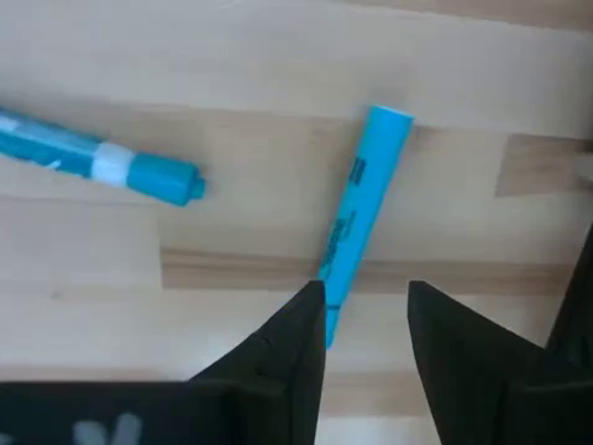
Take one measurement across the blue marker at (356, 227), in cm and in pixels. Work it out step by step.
True size ≈ 1.6 cm
Endpoints: (334, 220), (371, 232)
Size in the image = √((371 − 334)² + (232 − 220)²) = 39 px
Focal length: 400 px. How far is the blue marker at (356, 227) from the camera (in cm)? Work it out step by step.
Distance = focal length × true size ÷ size in the image = 400 × 1.6 ÷ 39 = 16.4 cm
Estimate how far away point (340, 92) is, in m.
0.16
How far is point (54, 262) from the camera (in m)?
0.18
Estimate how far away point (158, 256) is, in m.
0.19
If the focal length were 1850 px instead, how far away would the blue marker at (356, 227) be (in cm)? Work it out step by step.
Distance = focal length × true size ÷ size in the image = 1850 × 1.6 ÷ 39 = 75.9 cm
